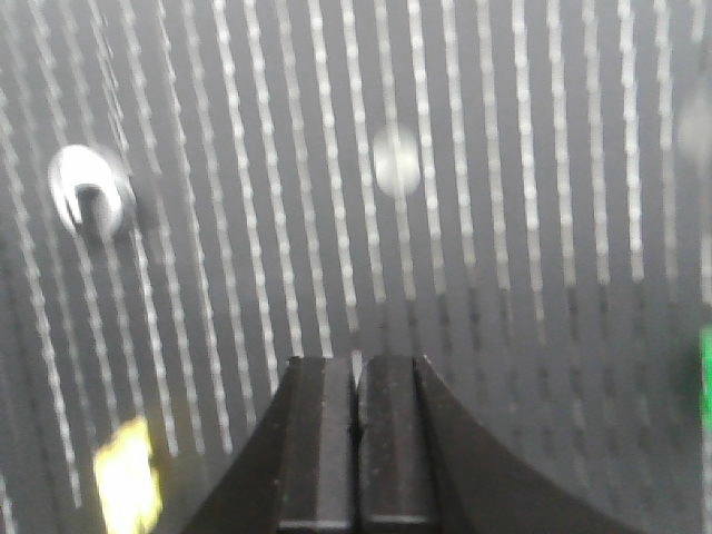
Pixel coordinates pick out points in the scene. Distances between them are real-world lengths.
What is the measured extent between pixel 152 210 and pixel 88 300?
0.067 meters

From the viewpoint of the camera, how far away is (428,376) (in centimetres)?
10.3

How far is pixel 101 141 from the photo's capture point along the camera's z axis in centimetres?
29.5

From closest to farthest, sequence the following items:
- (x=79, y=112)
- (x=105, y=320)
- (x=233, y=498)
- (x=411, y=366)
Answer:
(x=233, y=498)
(x=411, y=366)
(x=79, y=112)
(x=105, y=320)

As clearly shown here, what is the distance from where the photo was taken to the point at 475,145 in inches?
10.89

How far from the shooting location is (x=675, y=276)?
0.278 meters

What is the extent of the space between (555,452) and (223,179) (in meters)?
0.232

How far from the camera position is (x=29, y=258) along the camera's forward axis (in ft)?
1.024

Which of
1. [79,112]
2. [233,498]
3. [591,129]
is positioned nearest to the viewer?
[233,498]

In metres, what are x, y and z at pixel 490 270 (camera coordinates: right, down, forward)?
(0.071, 0.012, 0.286)

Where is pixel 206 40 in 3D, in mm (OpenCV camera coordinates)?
(-75, -106, 281)

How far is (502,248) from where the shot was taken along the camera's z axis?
284mm

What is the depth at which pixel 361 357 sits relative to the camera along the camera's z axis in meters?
0.303

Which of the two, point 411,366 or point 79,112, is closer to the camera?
point 411,366

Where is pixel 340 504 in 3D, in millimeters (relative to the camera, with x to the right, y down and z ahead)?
(-2, 33, 71)

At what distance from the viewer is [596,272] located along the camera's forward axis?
28.1 cm

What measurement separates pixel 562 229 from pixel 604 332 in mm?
58

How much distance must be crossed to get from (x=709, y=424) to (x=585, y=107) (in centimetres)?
17.9

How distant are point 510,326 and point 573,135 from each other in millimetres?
102

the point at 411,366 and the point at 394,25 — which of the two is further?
the point at 394,25

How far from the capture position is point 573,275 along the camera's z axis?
28.3cm

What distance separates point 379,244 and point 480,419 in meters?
0.111

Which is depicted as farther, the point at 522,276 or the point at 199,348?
the point at 199,348
